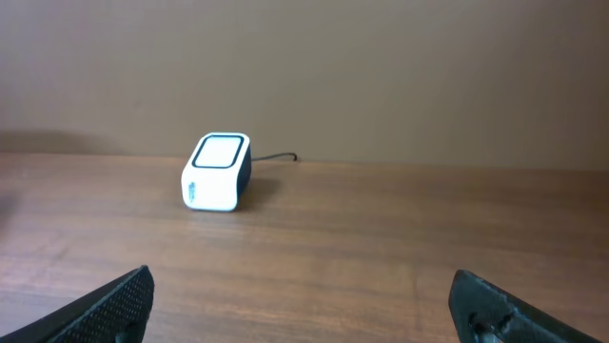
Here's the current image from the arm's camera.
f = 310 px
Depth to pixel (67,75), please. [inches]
25.3 inches.
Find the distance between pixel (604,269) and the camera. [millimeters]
350 millimeters.
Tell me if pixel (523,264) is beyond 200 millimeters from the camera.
Yes.
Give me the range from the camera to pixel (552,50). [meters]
0.493 meters.
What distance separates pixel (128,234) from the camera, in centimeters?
43.3 centimeters.
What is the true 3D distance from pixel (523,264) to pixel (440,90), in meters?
0.314 meters.
